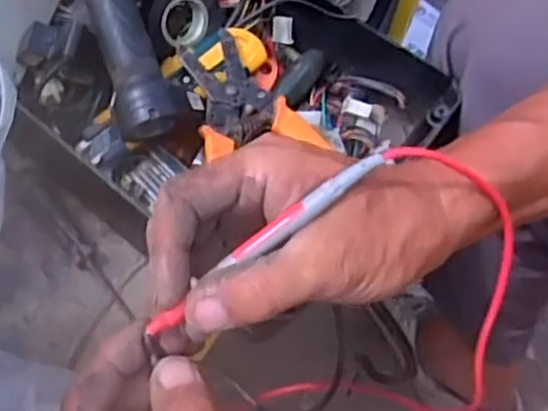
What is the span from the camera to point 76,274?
48.3 centimetres

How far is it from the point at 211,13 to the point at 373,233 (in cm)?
26.2

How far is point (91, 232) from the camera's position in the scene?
0.497 metres

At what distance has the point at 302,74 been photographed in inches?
20.88

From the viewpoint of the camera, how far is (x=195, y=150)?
1.666 ft

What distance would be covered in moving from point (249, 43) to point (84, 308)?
0.215m

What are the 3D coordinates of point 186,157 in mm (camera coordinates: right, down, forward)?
(-61, -34, 506)

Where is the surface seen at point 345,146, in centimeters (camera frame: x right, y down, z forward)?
(4.8, -4.3, 53.4)

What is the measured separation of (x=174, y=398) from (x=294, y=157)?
0.112 meters

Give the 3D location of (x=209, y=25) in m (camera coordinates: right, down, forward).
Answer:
(-0.047, -0.132, 0.525)

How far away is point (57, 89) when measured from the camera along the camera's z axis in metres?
0.500

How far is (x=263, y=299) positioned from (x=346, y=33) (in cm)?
27.6

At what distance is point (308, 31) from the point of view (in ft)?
1.784

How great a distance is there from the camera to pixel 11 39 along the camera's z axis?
0.474 metres

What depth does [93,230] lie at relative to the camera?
1.635ft

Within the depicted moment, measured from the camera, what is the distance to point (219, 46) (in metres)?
0.501
